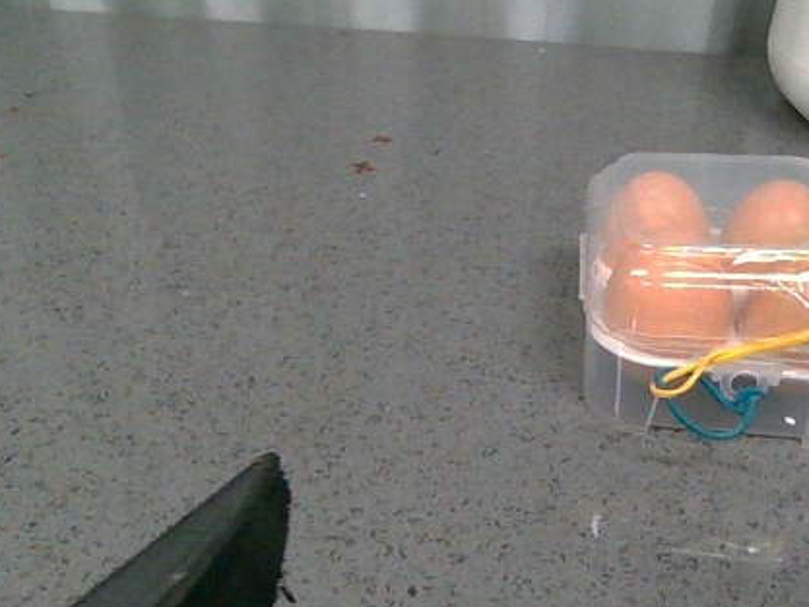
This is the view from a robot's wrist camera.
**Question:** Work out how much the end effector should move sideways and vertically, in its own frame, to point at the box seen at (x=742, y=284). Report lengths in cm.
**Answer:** right 6.3; down 4.2

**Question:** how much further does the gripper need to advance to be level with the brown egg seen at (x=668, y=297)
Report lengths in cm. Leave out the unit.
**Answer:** 13.1

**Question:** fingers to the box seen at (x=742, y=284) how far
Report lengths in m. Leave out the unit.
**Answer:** 0.158

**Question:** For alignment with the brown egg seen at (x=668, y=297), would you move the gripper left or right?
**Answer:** right

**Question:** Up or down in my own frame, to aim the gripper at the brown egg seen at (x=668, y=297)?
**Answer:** down

